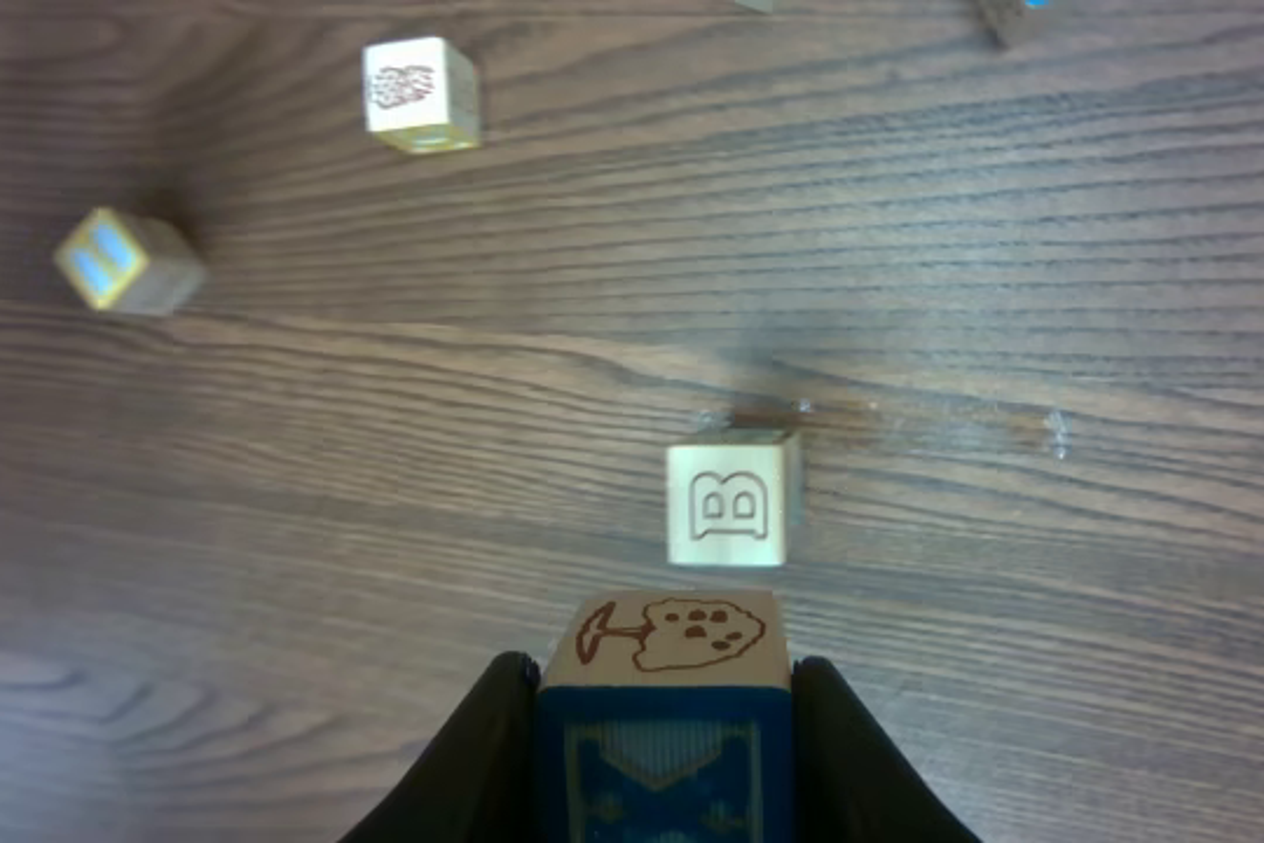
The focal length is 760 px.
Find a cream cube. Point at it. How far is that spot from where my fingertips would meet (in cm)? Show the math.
Where the fingertips would meet: pixel (688, 696), depth ≈ 9.5 cm
Cream cube: pixel (420, 71), depth ≈ 26.5 cm
Ahead = object depth − fingertip depth = 26.5 − 9.5 = 17.0 cm
Right of the fingertips ≈ -9.5 cm
Down from the fingertips ≈ -15.6 cm
Straight-line distance = √(ahead² + right² + down²) = √(17.0² + (-9.5)² + (-15.6)²) = 25.0 cm
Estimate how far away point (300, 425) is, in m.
0.313
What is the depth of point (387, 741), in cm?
31.3
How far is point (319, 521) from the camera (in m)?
0.314
